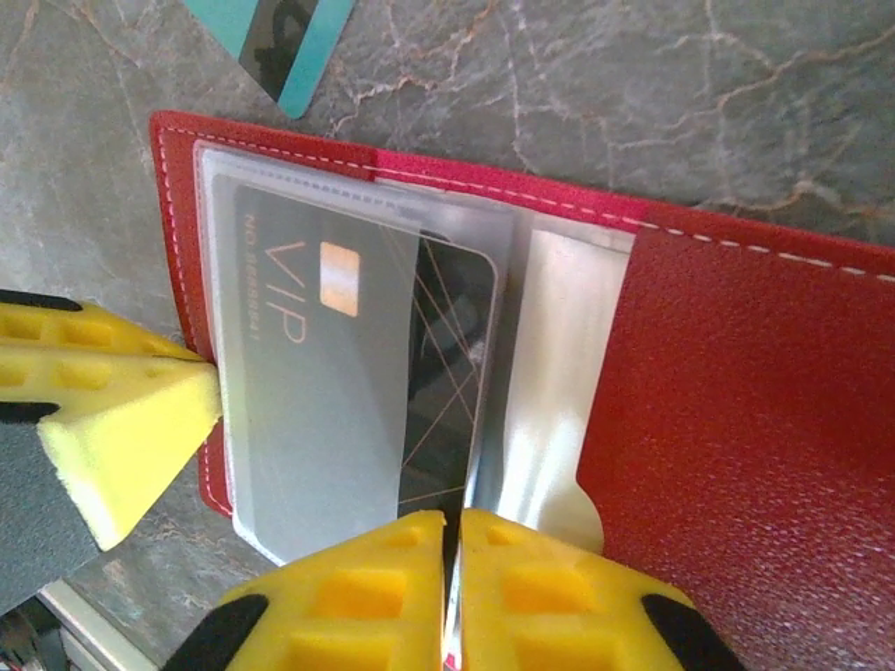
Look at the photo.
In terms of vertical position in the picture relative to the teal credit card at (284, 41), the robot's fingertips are further down.
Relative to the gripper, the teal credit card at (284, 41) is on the left.
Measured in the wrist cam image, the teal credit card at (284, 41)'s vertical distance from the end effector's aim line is 7.7 cm up.
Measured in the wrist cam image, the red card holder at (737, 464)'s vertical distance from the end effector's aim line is 2.5 cm up.
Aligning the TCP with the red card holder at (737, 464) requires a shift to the right.
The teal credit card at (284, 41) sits 9.5 cm from the camera.
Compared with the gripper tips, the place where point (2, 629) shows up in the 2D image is lower.
